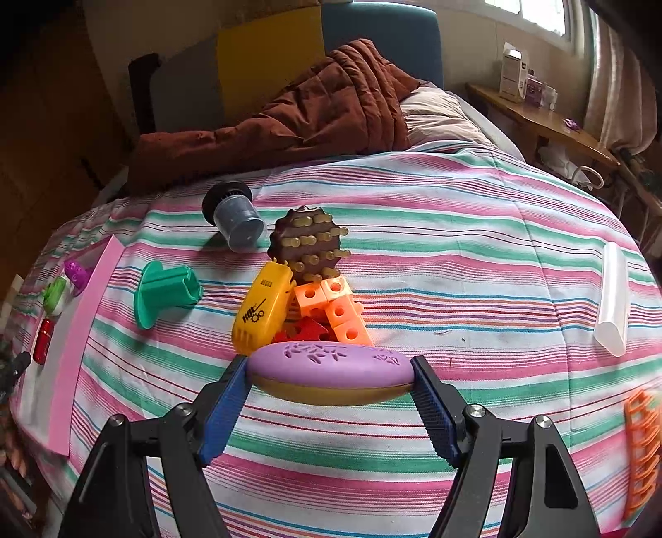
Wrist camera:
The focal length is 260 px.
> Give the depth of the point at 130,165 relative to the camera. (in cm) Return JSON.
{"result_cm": 30.3}
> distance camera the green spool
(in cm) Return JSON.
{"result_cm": 19.0}
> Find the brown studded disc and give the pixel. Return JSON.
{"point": [308, 242]}
